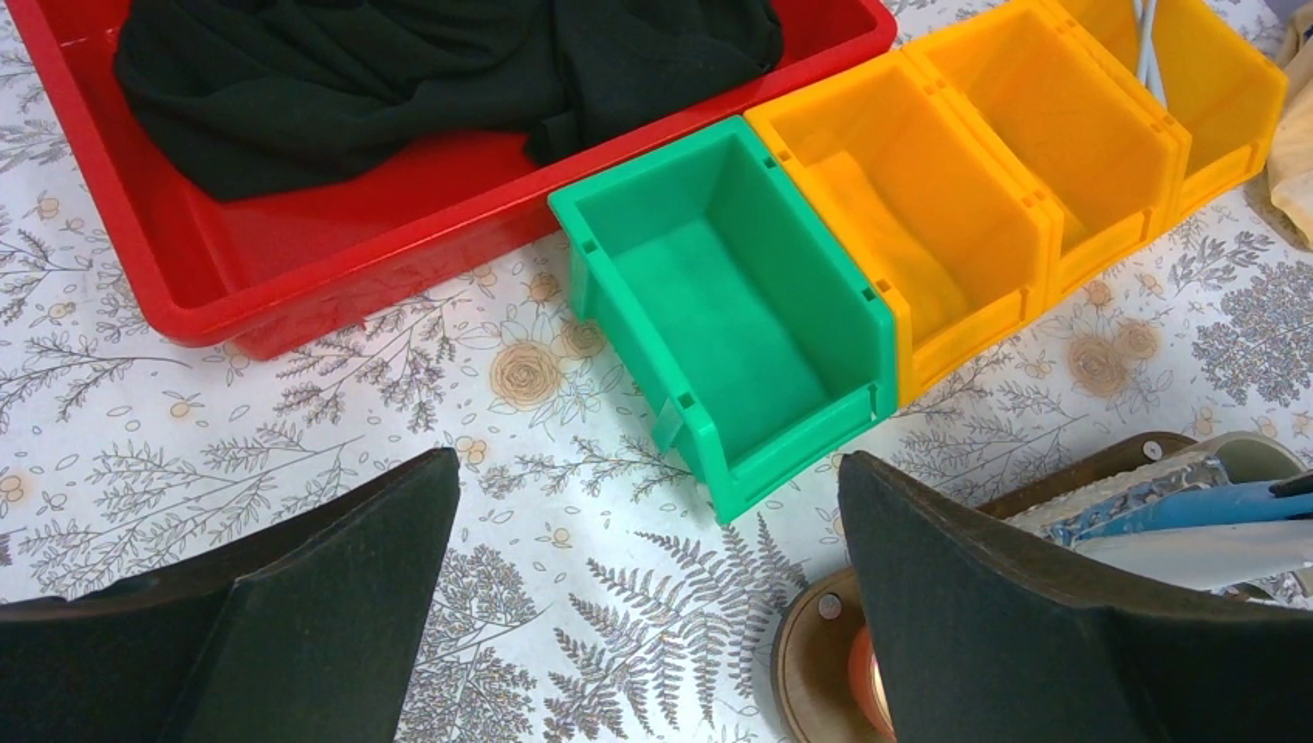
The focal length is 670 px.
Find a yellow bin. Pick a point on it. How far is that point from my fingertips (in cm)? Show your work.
Where the fingertips would meet: pixel (649, 462), depth ≈ 14.9 cm
Yellow bin: pixel (945, 223), depth ≈ 41.9 cm
Ahead = object depth - fingertip depth = 41.9 - 14.9 = 27.0 cm
Right of the fingertips ≈ 18.3 cm
Down from the fingertips ≈ -11.7 cm
Total distance = sqrt(ahead^2 + right^2 + down^2) = sqrt(27.0^2 + 18.3^2 + (-11.7)^2) = 34.7 cm
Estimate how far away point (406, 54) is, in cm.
37.0
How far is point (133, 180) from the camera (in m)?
0.32
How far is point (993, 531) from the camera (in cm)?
9.6
